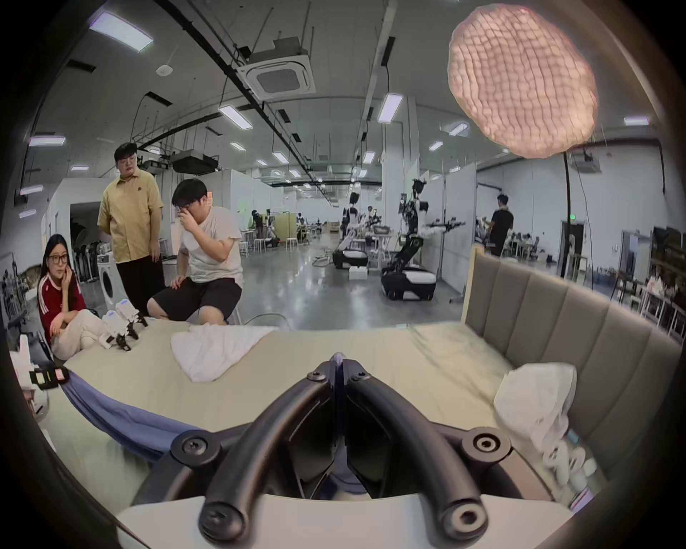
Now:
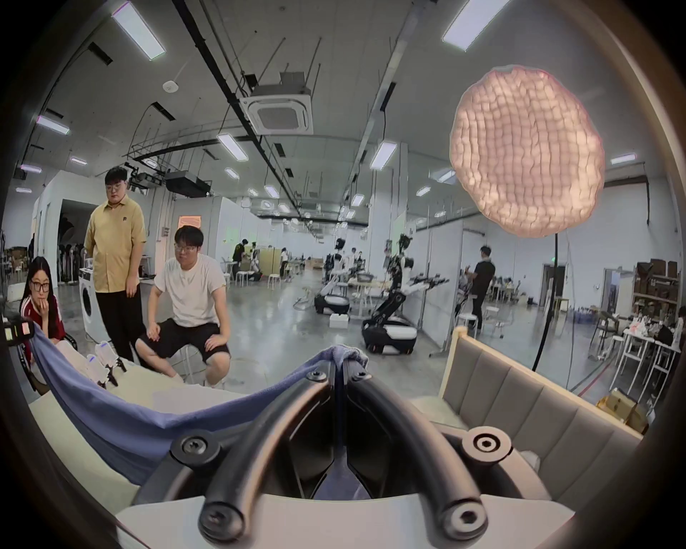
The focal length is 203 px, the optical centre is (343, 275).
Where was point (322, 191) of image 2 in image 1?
[331, 153]
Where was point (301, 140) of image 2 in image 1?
[304, 103]
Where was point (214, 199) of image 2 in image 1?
[224, 172]
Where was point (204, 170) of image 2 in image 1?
[209, 147]
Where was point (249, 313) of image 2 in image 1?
[269, 275]
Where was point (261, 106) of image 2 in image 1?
[259, 71]
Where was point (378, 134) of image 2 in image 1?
[383, 89]
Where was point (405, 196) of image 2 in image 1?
[417, 149]
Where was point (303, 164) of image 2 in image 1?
[309, 128]
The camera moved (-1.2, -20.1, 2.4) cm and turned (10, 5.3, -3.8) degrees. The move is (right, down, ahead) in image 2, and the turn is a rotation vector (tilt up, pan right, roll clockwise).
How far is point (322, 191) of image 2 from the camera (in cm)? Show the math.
Match in image 1: (331, 153)
Lens distortion: too large to triangulate
Depth ≈ 747.4 cm
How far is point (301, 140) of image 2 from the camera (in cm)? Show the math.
Match in image 1: (304, 103)
Lens distortion: too large to triangulate
Depth ≈ 535.5 cm
